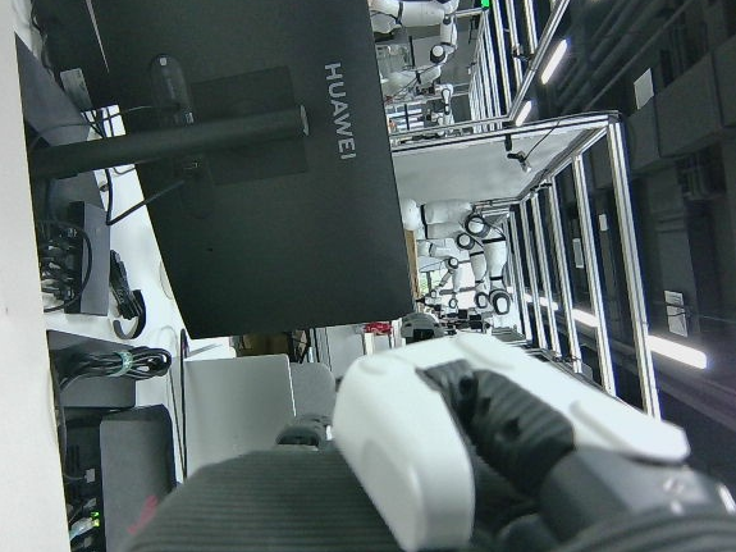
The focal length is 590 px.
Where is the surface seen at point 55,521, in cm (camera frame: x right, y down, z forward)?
(-27.5, 21.6, 52.1)

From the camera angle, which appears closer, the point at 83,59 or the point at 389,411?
the point at 389,411

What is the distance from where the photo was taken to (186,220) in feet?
2.466

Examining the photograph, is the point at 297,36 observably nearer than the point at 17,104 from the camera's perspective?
No

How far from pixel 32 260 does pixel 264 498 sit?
534 mm

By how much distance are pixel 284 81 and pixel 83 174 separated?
295 mm

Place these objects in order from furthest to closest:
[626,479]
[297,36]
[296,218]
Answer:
[296,218] > [297,36] > [626,479]

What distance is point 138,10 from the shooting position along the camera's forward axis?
669mm

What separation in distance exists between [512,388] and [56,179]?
2.265 ft

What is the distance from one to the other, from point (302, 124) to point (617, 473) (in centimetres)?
60.6

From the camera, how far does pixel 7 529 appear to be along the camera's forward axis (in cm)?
46.6

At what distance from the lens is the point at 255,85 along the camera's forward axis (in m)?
0.667

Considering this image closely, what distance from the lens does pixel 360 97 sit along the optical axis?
0.654 m

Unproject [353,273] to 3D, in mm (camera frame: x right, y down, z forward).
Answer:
(-17, -3, 733)

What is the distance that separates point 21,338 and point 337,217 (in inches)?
13.78

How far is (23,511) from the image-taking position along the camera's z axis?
48.7cm

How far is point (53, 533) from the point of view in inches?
20.25

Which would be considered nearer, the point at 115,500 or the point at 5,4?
the point at 5,4

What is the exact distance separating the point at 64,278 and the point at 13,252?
151 mm

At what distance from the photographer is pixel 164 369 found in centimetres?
73.4

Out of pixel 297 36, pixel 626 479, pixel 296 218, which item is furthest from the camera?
pixel 296 218

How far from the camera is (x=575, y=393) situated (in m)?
0.098

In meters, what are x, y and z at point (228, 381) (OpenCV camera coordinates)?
(-0.210, 0.158, 0.896)
